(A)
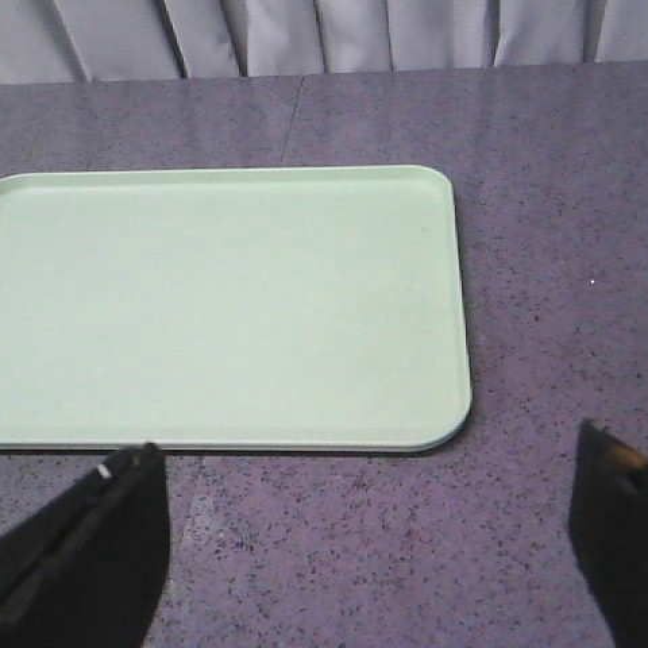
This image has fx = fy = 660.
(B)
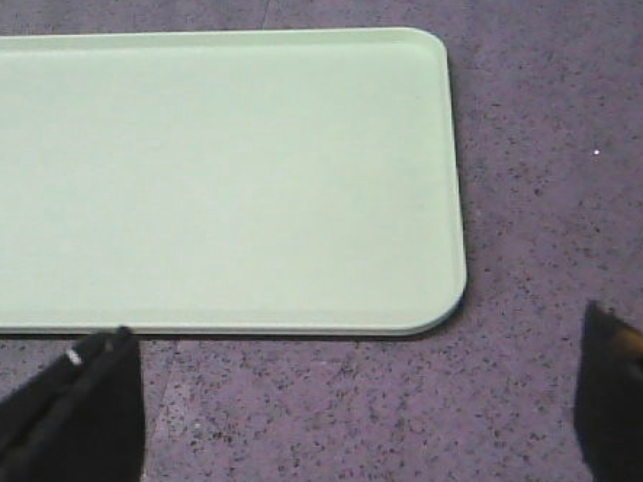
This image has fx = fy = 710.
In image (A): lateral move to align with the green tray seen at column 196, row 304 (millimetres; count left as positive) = +106
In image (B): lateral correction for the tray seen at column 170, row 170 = left
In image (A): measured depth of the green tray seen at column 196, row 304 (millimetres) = 431
